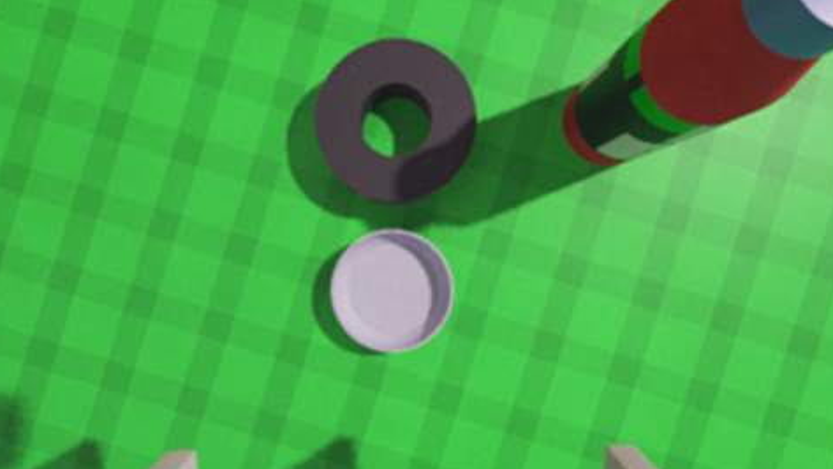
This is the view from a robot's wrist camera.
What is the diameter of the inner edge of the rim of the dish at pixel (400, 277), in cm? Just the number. 5
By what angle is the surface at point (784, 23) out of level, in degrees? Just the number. 90
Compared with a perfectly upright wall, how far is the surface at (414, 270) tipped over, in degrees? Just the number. 90
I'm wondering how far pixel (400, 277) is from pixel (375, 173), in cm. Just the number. 5
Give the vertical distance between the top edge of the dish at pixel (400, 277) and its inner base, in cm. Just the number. 1
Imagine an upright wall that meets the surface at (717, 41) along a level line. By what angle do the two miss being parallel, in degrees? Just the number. 21
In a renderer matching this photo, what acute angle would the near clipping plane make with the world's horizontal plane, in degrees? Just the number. 2
